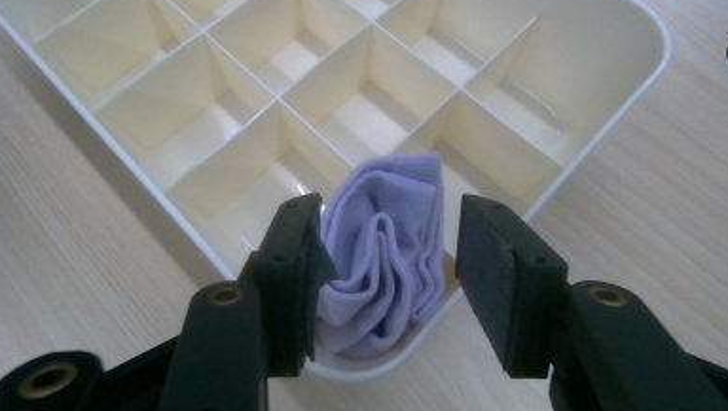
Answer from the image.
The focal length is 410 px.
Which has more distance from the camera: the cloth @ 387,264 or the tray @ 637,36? That's the tray.
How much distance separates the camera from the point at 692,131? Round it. It's about 9 in away.
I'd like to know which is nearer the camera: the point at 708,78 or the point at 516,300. The point at 516,300 is closest.
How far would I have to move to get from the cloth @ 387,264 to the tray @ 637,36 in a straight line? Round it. Somewhere around 6 in.
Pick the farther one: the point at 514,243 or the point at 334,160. The point at 334,160.
